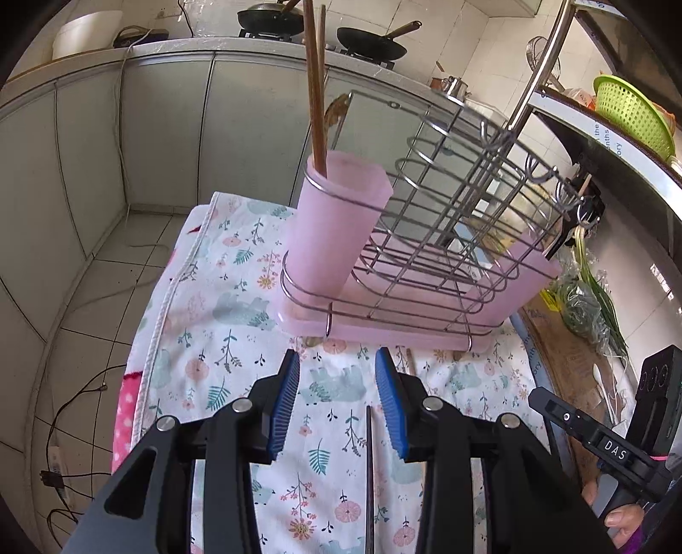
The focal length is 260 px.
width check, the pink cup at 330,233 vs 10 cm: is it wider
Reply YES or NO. NO.
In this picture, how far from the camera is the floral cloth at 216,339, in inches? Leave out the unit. 9.1
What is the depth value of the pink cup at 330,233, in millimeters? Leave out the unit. 176
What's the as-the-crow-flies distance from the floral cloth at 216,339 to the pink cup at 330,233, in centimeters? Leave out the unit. 15.2
